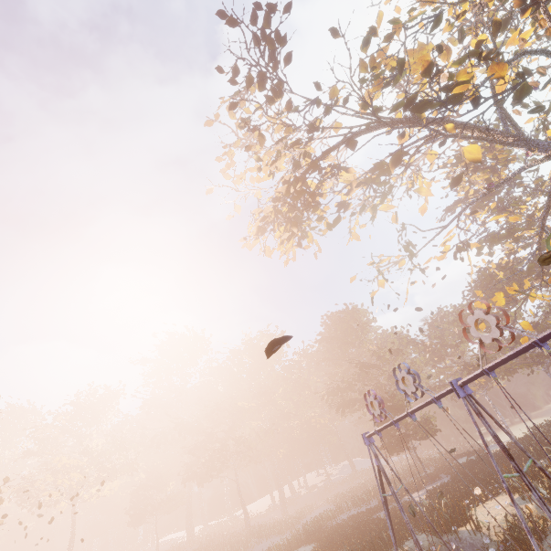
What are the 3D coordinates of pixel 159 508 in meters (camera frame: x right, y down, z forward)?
(-20.68, 41.52, 53.06)

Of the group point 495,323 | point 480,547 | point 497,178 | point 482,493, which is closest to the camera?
point 495,323

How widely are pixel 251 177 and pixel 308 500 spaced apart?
7340 cm

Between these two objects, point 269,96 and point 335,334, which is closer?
point 269,96

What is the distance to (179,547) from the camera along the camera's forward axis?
50.1m

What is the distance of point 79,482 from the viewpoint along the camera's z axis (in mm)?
45461

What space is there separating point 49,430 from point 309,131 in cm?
6186

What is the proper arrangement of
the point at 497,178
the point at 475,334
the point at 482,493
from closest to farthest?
1. the point at 475,334
2. the point at 482,493
3. the point at 497,178

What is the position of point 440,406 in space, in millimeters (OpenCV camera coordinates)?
(4588, 3612, 8144)

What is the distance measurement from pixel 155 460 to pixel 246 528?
22.6m

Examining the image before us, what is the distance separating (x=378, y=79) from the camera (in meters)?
13.7

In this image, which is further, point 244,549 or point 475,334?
point 244,549

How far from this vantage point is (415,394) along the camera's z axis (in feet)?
29.5

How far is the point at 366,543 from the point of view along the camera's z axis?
18.3 meters

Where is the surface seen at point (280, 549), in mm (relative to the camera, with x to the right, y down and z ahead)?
(473, 27153, 29498)

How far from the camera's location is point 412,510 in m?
8.00

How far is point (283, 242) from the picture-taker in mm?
23358

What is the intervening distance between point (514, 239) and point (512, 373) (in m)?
21.4

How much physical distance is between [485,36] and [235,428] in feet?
189

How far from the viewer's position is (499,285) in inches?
1496

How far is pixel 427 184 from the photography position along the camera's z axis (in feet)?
80.0

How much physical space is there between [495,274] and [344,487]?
2149 inches
